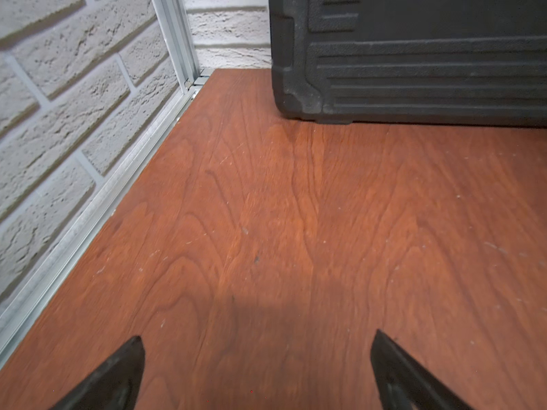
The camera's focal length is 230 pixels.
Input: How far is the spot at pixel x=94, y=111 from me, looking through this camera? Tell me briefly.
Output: The spot at pixel x=94, y=111 is at a depth of 10.2 inches.
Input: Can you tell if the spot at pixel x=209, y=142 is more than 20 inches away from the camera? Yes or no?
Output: no
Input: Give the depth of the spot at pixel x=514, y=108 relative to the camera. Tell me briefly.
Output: The spot at pixel x=514, y=108 is at a depth of 8.8 inches.
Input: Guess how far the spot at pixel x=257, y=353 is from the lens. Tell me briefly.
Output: Looking through the camera, the spot at pixel x=257, y=353 is about 5.5 inches away.
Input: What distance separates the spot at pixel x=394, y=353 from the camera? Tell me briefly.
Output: The spot at pixel x=394, y=353 sits 3.1 inches from the camera.
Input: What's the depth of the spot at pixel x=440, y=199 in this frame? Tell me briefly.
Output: The distance from the camera to the spot at pixel x=440, y=199 is 7.9 inches.
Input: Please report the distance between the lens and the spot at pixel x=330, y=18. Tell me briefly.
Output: From the viewpoint of this photo, the spot at pixel x=330, y=18 is 7.4 inches away.
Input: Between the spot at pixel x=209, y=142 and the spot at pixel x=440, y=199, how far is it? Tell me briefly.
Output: Between the spot at pixel x=440, y=199 and the spot at pixel x=209, y=142, the distance is 9.2 inches.
